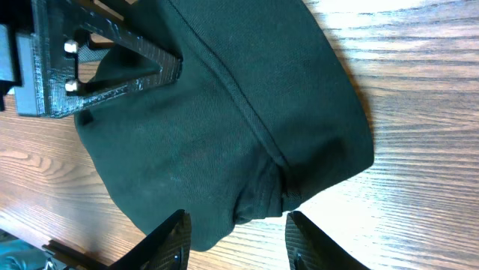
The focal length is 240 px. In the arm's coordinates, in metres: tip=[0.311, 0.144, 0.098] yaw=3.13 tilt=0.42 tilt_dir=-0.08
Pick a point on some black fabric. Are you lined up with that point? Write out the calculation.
Black fabric: at (221, 145)
Going straight down, the gripper lands at: (293, 133)
Error right in the image ≈ -0.052 m
Error up in the image ≈ -0.015 m
Image right, in the arm's axes = (cos(yaw), sin(yaw)) = (cos(3.13), sin(3.13)) = (-1.000, 0.012)
Image up, in the arm's axes = (-sin(yaw), cos(yaw)) = (-0.012, -1.000)
Move = error right * image right + error up * image up = -0.052 * (-1.000, 0.012) + (-0.015) * (-0.012, -1.000) = (0.052, 0.014) m
Target = tip + move = (0.311, 0.144) + (0.052, 0.014) = (0.363, 0.158) m
Length of the move = sqrt(0.052^2 + 0.014^2) = 0.054 m
Lined up (within 0.02 m)? 0.054 >= 0.02, so no
